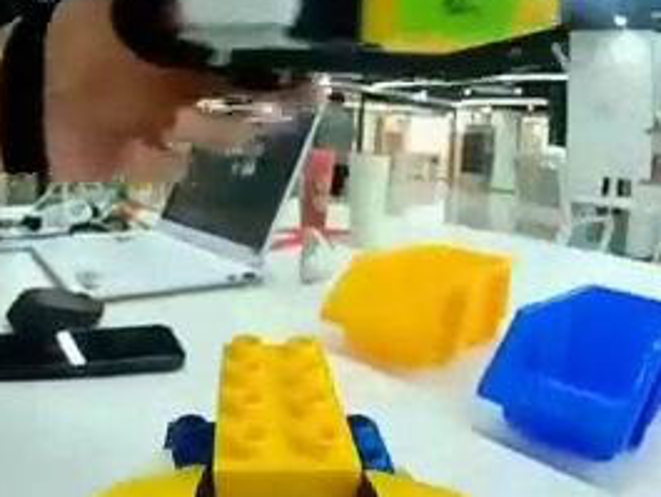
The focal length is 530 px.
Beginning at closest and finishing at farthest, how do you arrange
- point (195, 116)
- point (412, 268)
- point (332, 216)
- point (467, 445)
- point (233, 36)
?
point (233, 36), point (195, 116), point (467, 445), point (412, 268), point (332, 216)

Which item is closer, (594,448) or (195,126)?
(195,126)

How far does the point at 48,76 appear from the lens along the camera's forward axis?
17.5 cm

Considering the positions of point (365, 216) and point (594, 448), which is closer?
point (594, 448)

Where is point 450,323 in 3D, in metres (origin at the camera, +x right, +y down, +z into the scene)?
(0.104, 0.065, 0.446)

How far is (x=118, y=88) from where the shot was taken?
0.182 metres

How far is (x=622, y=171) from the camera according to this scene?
434.1cm

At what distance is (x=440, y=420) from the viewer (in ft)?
1.164

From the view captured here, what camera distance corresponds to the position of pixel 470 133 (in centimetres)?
482.2

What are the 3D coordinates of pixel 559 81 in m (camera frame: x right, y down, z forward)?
(2.355, -1.655, 4.786)

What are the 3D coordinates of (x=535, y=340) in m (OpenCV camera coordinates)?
(0.152, 0.069, 0.365)

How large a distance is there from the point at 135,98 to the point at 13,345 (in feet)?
0.981

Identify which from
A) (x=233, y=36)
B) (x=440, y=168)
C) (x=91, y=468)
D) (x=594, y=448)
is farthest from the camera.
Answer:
(x=440, y=168)

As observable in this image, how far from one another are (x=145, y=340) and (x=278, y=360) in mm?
316

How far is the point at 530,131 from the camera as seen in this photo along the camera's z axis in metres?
4.793

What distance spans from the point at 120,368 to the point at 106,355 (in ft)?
0.061

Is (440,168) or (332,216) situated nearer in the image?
(332,216)

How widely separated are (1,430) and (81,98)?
229 millimetres

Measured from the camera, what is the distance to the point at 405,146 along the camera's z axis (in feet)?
15.902

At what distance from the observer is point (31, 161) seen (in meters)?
0.196

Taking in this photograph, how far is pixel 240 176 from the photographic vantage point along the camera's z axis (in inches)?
30.55

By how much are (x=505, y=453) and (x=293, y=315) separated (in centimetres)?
30.3

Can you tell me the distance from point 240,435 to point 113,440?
0.223 metres
